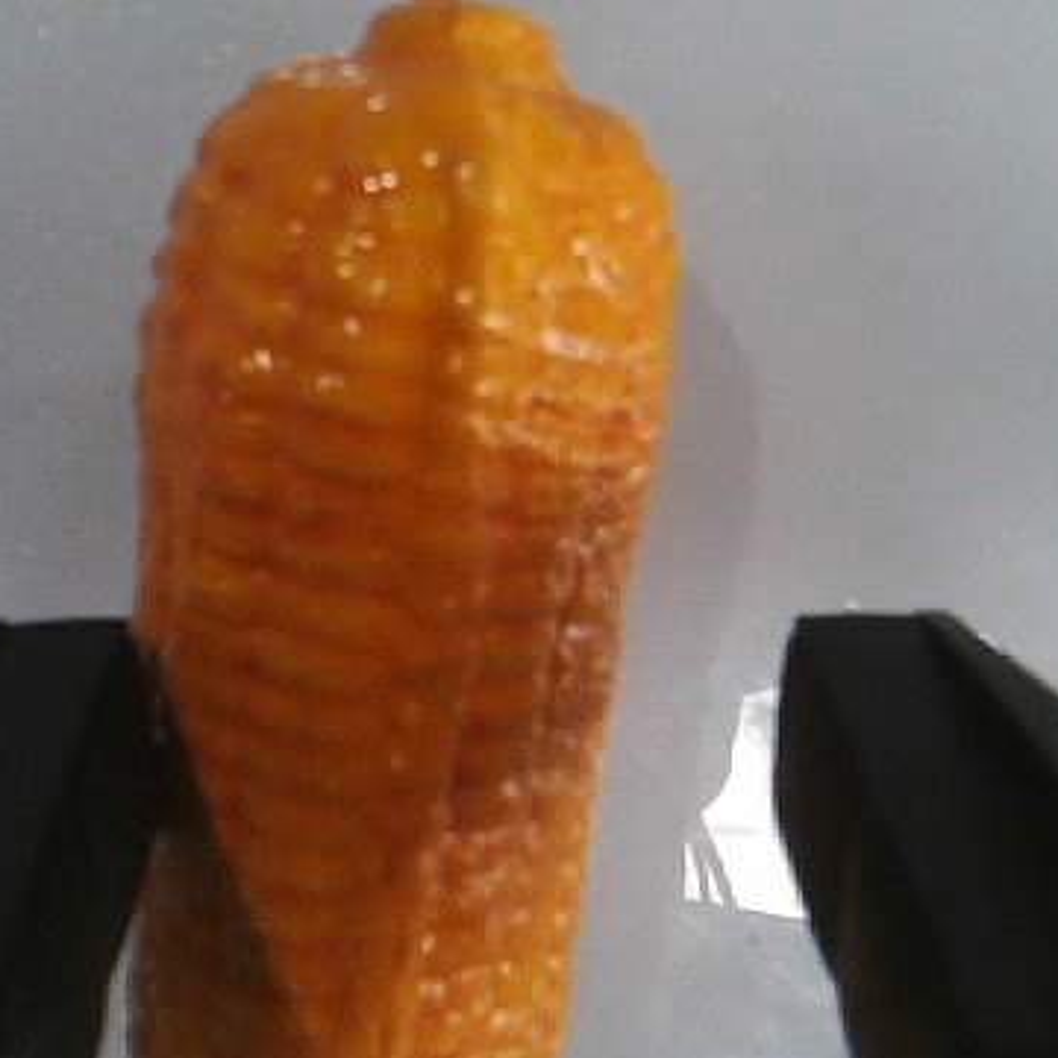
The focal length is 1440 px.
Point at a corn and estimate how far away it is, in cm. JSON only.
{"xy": [392, 551], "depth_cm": 10.8}
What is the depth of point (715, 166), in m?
0.152
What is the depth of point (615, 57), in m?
0.152
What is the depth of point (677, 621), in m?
0.158
